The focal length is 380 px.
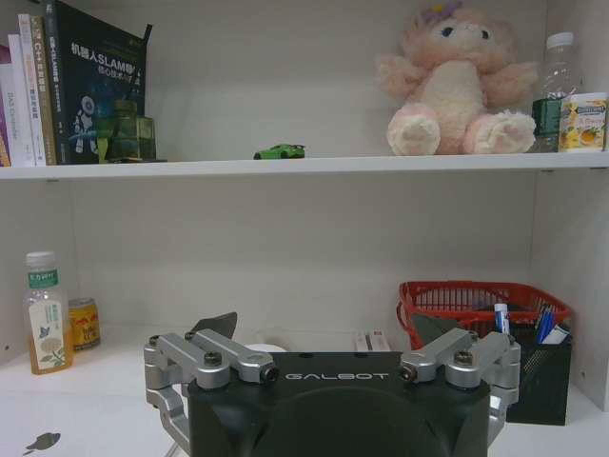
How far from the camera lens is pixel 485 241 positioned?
2.365 ft

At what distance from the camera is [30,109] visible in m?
0.608

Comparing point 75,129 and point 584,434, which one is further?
point 75,129

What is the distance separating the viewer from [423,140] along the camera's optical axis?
50.4 cm

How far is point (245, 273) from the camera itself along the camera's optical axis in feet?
2.608

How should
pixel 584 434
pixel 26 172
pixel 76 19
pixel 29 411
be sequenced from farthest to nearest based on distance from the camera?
pixel 76 19 → pixel 26 172 → pixel 29 411 → pixel 584 434

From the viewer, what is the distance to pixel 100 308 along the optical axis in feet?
2.804

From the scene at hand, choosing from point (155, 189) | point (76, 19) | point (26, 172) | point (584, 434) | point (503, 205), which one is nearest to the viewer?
point (584, 434)

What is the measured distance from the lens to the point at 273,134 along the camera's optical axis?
747 millimetres

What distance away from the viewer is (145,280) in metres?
0.829

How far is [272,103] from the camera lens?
0.738m

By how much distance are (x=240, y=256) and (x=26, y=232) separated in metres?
0.409

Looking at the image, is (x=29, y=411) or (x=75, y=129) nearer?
(x=29, y=411)

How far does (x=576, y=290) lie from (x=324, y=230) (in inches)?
16.97

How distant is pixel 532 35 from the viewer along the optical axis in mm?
659

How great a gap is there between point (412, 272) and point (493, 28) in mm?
444

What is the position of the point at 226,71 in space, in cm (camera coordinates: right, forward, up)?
(-15.7, 74.1, 32.3)

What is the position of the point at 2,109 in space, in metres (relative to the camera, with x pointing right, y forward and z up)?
(-0.507, 0.621, 0.210)

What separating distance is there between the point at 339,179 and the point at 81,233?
0.588m

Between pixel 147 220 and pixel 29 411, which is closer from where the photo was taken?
pixel 29 411

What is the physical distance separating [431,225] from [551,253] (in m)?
0.206

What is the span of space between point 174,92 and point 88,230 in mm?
364

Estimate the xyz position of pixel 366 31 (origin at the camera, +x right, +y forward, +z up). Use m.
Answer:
(0.115, 0.695, 0.379)
